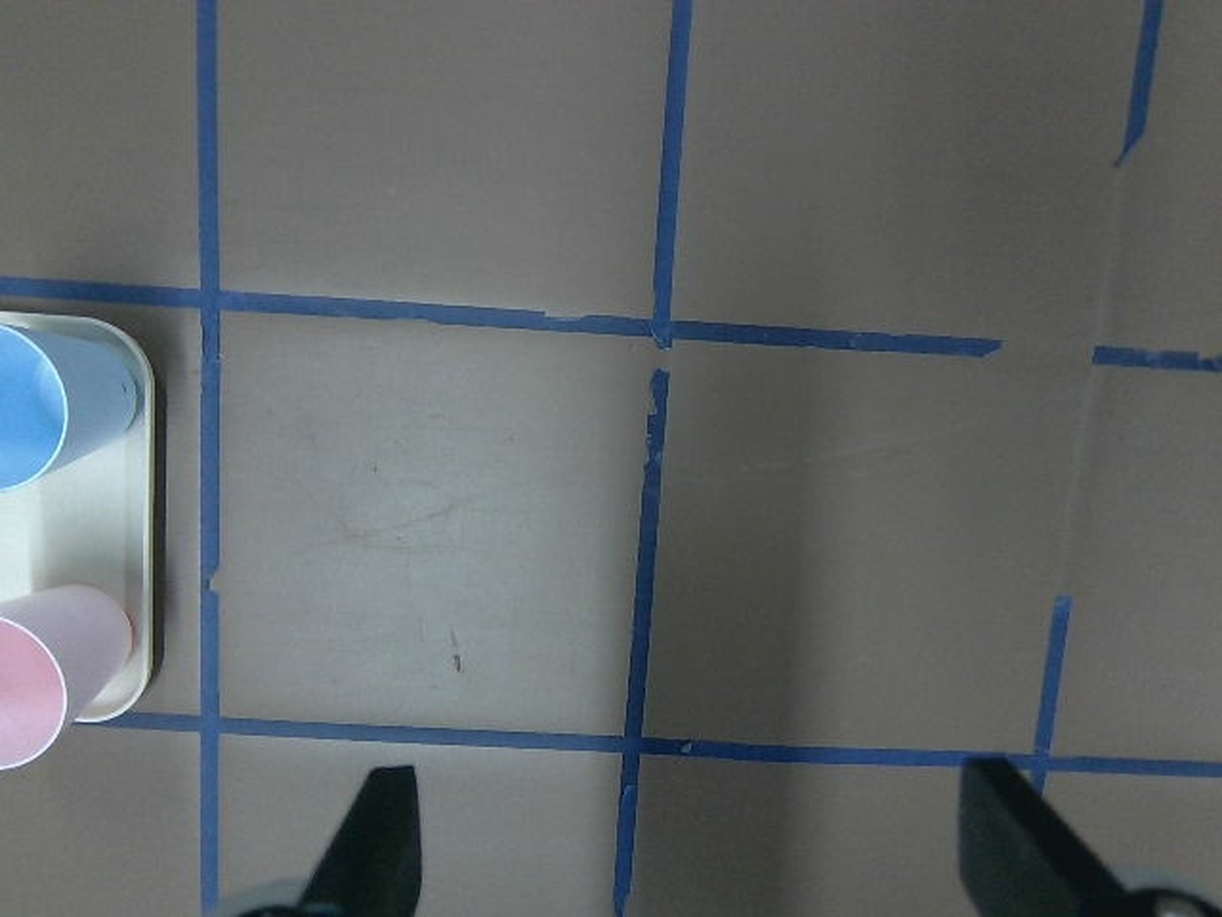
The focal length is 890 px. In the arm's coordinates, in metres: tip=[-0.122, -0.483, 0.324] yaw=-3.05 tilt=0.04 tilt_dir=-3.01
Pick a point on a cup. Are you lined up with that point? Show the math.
Cup: at (65, 635)
Where the gripper would land: (621, 498)
Offset right in the image ≈ -0.273 m
Offset up in the image ≈ -0.051 m
Image right, in the arm's axes = (cos(yaw), sin(yaw)) = (cos(-3.05), sin(-3.05)) = (-0.996, -0.091)
Image up, in the arm's axes = (-sin(yaw), cos(yaw)) = (0.091, -0.996)
Move = offset right * image right + offset up * image up = -0.273 * (-0.996, -0.091) + (-0.051) * (0.091, -0.996) = (0.267, 0.076) m
Target = tip + move = (-0.122, -0.483) + (0.267, 0.076) = (0.145, -0.407) m
Length of the move = sqrt(0.267^2 + 0.076^2) = 0.278 m
Lined up (within 0.02 m)? 0.278 >= 0.02, so no
